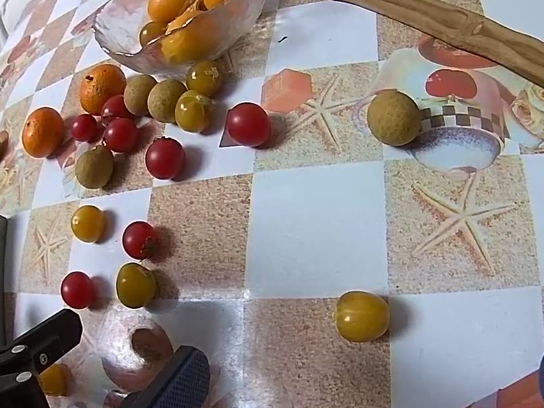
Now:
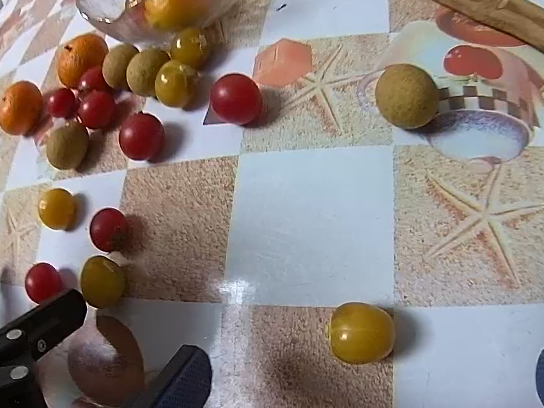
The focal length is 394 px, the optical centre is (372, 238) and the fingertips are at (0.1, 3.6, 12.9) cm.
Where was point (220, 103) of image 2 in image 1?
[235, 128]
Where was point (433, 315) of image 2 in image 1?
[422, 301]
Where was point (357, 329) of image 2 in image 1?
[358, 311]
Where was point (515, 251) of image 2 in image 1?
[490, 245]
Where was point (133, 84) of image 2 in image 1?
[154, 111]
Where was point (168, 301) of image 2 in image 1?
[196, 299]
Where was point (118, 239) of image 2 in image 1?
[149, 248]
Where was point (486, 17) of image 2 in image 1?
[462, 43]
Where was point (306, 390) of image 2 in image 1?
[317, 368]
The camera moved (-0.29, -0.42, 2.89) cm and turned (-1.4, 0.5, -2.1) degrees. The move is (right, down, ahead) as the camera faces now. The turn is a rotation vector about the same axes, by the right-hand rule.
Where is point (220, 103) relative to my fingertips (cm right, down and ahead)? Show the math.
Match in image 1: (235, 128)
Lens distortion: too large to triangulate
Depth ≈ 15.1 cm
Right of the camera ≈ -6.4 cm
Down from the camera ≈ -5.7 cm
From the fingertips = (right, down, depth) − fingertips = (-6.4, -5.7, 15.1) − (0.1, 3.6, 12.9) = (-6.5, -9.3, 2.2) cm
Between the fingers? no
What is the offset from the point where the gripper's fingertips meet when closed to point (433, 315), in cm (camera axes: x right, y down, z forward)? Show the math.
Match in image 1: (422, 301)
Lens distortion: too large to triangulate
Depth ≈ 13.6 cm
Right of the camera = (x − centre x) × depth ÷ focal length = (433 − 372) × 13.6 ÷ 394 = 2.1 cm
Down from the camera = (y − centre y) × depth ÷ focal length = (315 − 238) × 13.6 ÷ 394 = 2.7 cm
From the fingertips = (right, down, depth) − fingertips = (2.1, 2.7, 13.6) − (0.1, 3.6, 12.9) = (2.0, -0.9, 0.7) cm
Between the fingers? maybe
